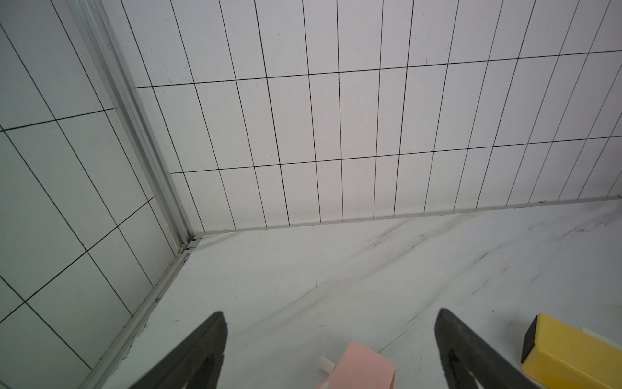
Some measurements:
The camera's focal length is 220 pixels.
- Tell me: the salmon sharpener at (357, 367) or point (453, 109), which is nearer the camera? Use a full sentence.
- Between the salmon sharpener at (357, 367) and point (453, 109), the one more in the foreground is the salmon sharpener at (357, 367).
- What is the distance between the camera and point (374, 51)? (Unit: cm) Use a full sentence.
- Seen from the camera, point (374, 51) lies at a depth of 39cm.
- Report the point-to-point distance between point (455, 229) and point (333, 197). (Unit: cm) Use a full sentence.
- From point (455, 229) to point (333, 197) it is 26cm.
- Please tell me the depth of point (455, 229) as seen from the camera. (Unit: cm) Use a full sentence.
- Point (455, 229) has a depth from the camera of 46cm.
- Any idea how far point (77, 232) is from the salmon sharpener at (357, 367)? (Unit: cm) Use a full sentence.
- Taking depth into account, point (77, 232) and the salmon sharpener at (357, 367) are 40cm apart.
- Estimate, in the real 3D scene, the distance from point (374, 51) to point (453, 109). (Unit: cm) Use a full sentence.
- The direct distance between point (374, 51) and point (453, 109) works out to 19cm.
- Checking: how far is point (77, 232) from my camera right now? (Unit: cm) Use a full sentence.
- The camera sees point (77, 232) at a depth of 30cm.
- What is the depth value of point (416, 261)? (Unit: cm) Use a full sentence.
- The picture puts point (416, 261) at a depth of 39cm.
